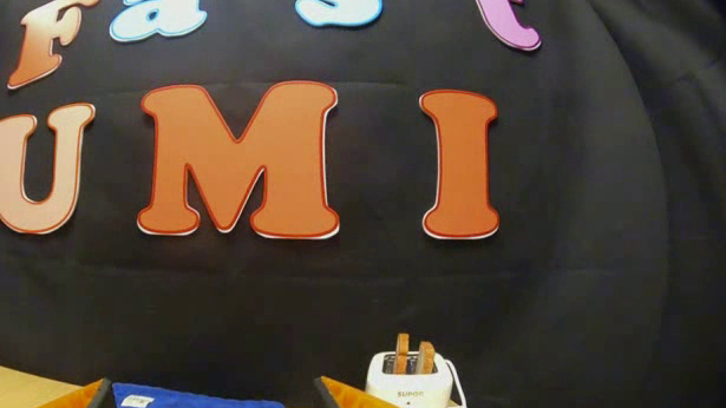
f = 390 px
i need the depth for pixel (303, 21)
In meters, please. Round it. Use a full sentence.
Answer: In camera coordinates, pixel (303, 21) has a depth of 0.67 m.
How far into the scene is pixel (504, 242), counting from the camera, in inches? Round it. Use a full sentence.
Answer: The distance between the lens and pixel (504, 242) is 25 in.
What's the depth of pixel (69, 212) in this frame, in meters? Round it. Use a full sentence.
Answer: Looking through the camera, pixel (69, 212) is about 0.53 m away.
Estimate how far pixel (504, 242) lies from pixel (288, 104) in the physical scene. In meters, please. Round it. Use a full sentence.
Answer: Pixel (288, 104) and pixel (504, 242) sit about 0.45 m from each other.
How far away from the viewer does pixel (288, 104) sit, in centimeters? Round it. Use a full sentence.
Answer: Relative to the camera, pixel (288, 104) sits at a depth of 61 cm.
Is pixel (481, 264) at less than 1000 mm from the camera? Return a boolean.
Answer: True
